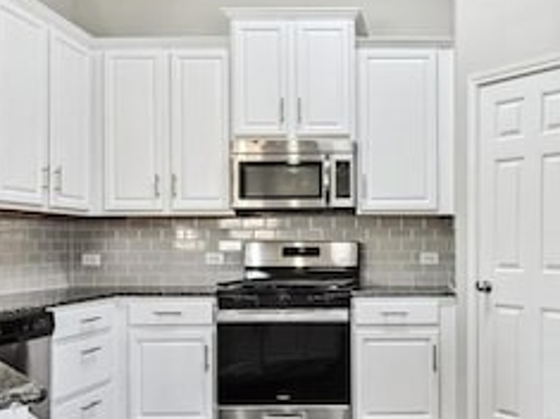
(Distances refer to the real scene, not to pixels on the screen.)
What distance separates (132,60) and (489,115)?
2228mm

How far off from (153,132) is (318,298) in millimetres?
1467

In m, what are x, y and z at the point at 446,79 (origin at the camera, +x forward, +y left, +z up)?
(4.45, -1.02, 0.78)

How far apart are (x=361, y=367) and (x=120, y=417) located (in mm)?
1412

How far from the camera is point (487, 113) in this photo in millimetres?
3934

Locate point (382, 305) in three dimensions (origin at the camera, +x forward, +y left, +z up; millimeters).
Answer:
(4238, -598, -554)

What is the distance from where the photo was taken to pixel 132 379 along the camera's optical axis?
4.54 metres

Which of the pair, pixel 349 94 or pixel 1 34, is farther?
pixel 349 94

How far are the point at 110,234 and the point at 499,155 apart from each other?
2.67 meters

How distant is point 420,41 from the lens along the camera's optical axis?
4470 mm

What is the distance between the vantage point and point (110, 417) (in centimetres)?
445

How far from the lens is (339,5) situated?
508 cm

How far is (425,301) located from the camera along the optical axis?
419cm

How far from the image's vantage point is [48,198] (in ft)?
14.0

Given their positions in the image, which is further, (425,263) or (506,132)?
(425,263)

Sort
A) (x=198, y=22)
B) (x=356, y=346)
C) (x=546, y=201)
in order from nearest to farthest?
(x=546, y=201) → (x=356, y=346) → (x=198, y=22)

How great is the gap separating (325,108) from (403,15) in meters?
0.96

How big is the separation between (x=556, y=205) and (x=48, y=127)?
2.67 m

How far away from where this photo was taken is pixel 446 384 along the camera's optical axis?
13.5 feet

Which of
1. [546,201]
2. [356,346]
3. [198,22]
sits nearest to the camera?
[546,201]

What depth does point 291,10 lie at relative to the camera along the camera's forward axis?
15.0 feet

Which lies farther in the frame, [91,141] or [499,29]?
[91,141]

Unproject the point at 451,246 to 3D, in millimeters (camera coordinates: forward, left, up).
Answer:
(4756, -1124, -241)
